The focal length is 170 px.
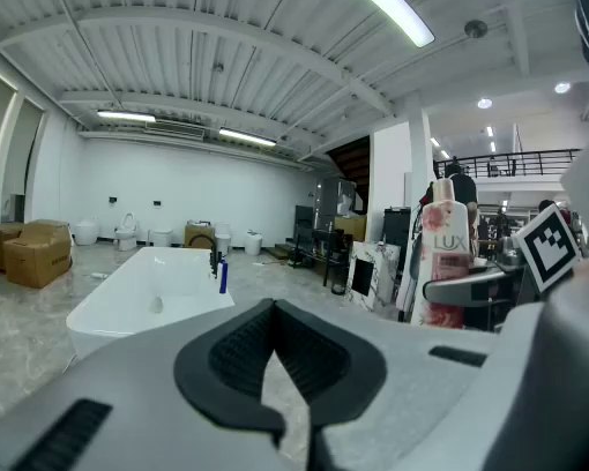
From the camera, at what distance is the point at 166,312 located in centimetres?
118.5

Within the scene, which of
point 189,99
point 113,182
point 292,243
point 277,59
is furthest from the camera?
point 292,243

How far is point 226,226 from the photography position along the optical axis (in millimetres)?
4028

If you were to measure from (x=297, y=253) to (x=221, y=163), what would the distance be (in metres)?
2.897

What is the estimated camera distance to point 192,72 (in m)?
1.460

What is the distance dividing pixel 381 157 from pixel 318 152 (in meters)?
1.638

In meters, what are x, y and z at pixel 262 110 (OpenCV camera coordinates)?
(-0.513, -2.168, 2.529)

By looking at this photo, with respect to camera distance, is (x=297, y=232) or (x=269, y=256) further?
(x=269, y=256)

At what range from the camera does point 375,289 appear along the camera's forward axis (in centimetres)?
192.8

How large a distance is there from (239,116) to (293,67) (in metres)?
1.361

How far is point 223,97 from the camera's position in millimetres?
2109

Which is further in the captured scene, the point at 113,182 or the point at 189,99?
the point at 113,182

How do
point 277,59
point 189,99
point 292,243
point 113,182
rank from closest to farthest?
point 277,59 < point 189,99 < point 113,182 < point 292,243

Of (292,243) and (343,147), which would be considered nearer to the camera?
(343,147)

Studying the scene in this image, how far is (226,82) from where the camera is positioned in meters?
1.772

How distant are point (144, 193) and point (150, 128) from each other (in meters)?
1.479

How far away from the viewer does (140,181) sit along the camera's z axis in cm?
295.1

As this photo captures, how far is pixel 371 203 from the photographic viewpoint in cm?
273.8

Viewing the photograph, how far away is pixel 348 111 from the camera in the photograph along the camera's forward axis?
2.439 metres

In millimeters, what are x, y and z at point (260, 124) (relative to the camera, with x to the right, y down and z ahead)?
(-586, -2016, 2728)

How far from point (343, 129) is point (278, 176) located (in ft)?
7.616

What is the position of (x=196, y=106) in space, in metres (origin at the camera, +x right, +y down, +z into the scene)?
(-1.549, -2.077, 2.101)

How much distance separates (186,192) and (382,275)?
13.746 feet
